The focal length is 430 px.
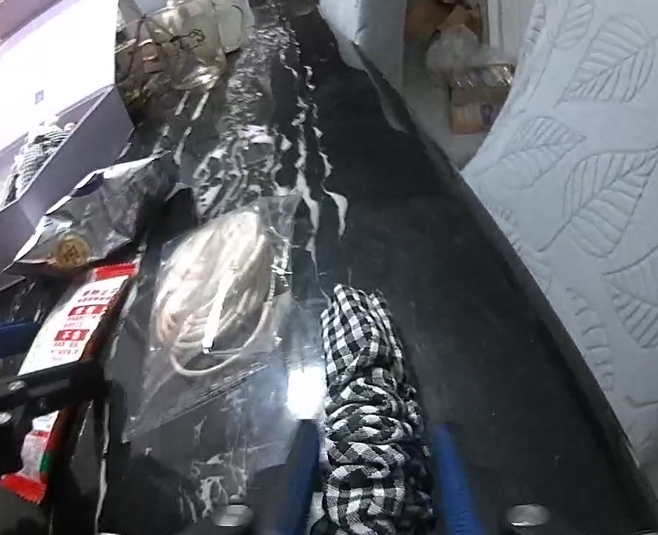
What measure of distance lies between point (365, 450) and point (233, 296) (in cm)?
9.5

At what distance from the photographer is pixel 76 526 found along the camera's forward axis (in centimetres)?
12.7

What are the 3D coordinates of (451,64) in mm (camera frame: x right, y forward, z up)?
(522, 1745, 934)

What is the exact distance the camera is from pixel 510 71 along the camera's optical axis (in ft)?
5.131

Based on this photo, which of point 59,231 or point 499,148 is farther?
point 499,148

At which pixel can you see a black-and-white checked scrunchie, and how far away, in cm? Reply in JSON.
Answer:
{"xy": [369, 409], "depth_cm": 11.5}

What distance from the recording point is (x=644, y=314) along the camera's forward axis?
29.6cm

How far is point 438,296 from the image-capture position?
0.167 metres

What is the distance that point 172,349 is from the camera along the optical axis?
0.175 m

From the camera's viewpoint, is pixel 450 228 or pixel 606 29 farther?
pixel 606 29

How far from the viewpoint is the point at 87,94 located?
15.64 inches

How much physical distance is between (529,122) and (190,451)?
1.569 feet

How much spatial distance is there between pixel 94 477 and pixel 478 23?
237.5cm

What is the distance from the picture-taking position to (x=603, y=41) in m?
0.327

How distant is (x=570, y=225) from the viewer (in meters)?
0.382

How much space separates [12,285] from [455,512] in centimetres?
34.6

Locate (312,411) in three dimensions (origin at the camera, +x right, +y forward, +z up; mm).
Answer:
(-6, 143, -49)
